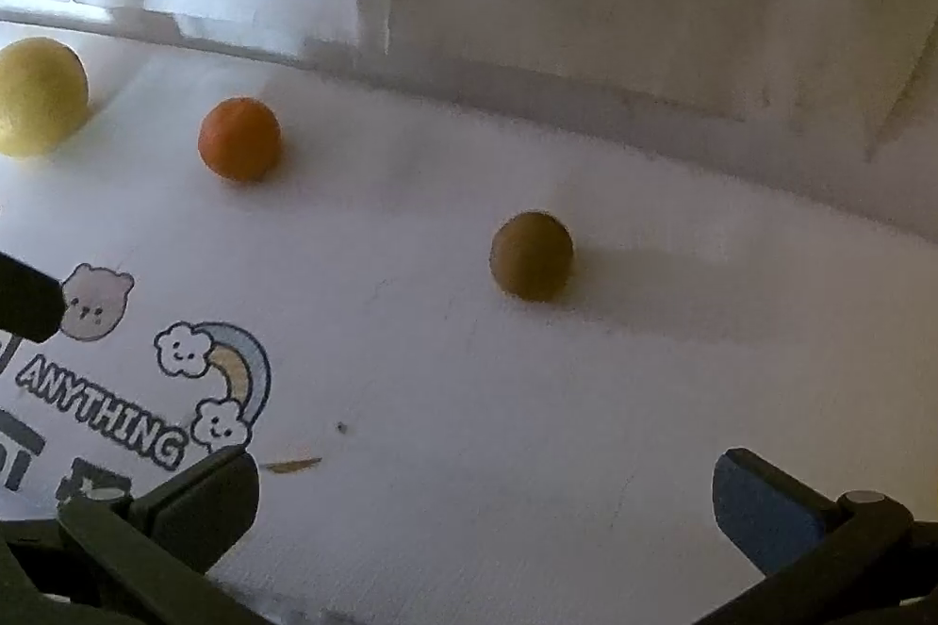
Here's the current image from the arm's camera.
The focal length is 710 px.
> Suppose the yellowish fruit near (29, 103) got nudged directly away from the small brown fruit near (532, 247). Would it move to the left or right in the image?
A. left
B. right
A
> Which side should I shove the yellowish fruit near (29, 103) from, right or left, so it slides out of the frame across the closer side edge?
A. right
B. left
A
